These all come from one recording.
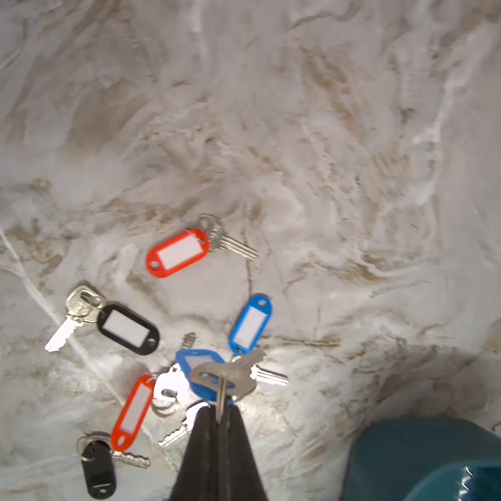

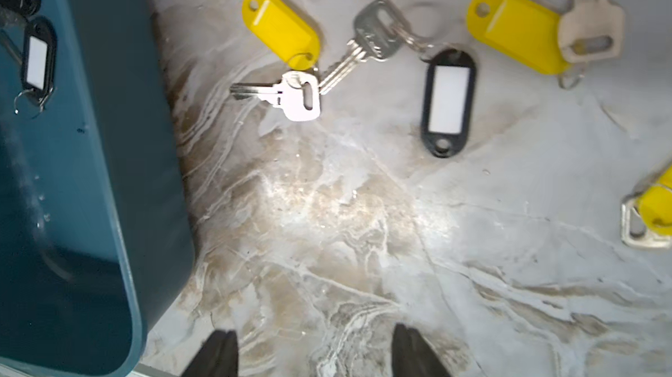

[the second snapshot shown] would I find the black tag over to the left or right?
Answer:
right
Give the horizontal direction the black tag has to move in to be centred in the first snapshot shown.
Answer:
right
